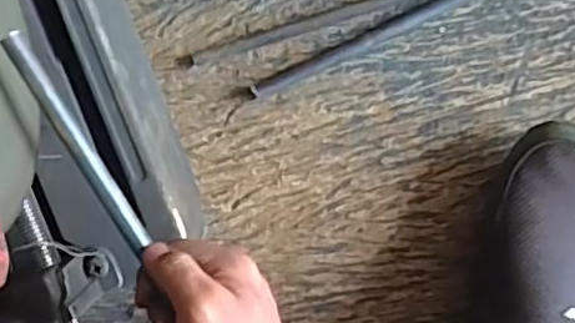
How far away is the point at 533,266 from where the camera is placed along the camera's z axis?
0.494 meters

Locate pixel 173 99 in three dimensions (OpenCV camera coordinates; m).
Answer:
(-0.090, -0.049, 0.556)

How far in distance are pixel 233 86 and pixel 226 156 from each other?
0.055 m

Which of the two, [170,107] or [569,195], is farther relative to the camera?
[170,107]

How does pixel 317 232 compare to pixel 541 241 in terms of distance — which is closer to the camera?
pixel 541 241

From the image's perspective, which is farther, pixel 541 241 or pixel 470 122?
pixel 470 122

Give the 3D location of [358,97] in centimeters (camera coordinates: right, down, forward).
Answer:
(5.4, -4.9, 55.1)

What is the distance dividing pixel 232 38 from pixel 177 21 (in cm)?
4.5

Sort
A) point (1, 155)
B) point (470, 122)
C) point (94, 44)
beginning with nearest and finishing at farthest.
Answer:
point (1, 155), point (94, 44), point (470, 122)

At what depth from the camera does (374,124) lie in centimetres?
55.3

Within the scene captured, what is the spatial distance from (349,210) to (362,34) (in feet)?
0.447

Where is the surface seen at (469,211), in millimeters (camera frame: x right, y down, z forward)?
(141, 39, 559)

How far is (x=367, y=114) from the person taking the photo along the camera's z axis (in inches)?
21.76

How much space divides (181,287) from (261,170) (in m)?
0.227

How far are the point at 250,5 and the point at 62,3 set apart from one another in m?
0.142

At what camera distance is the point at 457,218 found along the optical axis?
560 mm

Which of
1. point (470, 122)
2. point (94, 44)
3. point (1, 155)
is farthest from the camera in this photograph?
point (470, 122)

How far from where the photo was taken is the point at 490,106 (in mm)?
547

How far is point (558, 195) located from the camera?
50.1 centimetres

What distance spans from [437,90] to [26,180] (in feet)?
1.042

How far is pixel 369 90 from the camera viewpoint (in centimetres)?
55.1

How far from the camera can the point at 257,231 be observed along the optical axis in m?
0.563

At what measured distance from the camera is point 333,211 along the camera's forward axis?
561mm
